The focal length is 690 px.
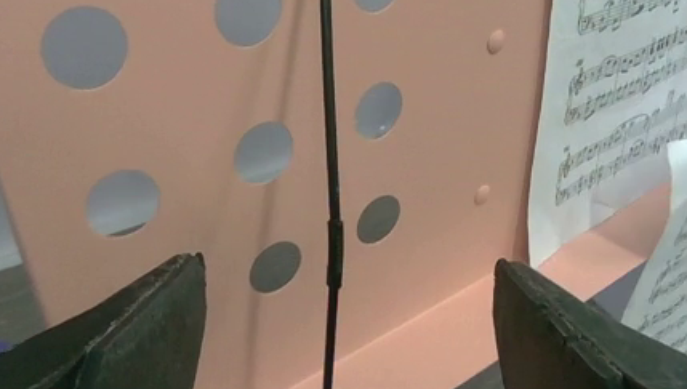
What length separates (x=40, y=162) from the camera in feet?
0.537

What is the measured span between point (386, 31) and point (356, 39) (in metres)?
0.012

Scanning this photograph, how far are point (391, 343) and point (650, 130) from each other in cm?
17.7

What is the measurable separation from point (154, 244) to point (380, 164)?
81mm

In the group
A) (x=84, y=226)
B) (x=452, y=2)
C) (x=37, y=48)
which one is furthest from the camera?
(x=452, y=2)

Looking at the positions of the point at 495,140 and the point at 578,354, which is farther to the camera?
the point at 495,140

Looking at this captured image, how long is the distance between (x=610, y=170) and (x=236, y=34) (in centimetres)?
22.4

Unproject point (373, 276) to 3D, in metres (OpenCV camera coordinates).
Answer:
(0.011, 0.031, 0.260)

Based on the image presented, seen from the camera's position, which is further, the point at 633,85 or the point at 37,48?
the point at 633,85

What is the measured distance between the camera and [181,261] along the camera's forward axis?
14.0 centimetres

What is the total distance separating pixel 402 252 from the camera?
26.5cm

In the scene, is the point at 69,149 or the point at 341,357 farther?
the point at 341,357

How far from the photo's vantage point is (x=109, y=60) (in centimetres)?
16.4

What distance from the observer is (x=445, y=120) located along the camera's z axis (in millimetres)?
247

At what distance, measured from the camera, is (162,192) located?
7.39 inches

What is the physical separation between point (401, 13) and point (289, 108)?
4.7 cm

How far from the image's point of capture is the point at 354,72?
212 millimetres

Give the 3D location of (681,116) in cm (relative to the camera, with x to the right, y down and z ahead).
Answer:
(17.8, -4.1, 35.9)

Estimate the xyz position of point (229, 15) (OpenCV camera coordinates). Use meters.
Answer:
(-0.029, -0.046, 0.178)

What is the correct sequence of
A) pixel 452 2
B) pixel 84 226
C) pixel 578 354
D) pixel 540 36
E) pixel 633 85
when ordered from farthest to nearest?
pixel 633 85
pixel 540 36
pixel 452 2
pixel 84 226
pixel 578 354

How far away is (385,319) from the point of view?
27.6 cm

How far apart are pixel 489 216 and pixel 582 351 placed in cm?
20.2

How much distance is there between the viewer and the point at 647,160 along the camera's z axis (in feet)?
1.165
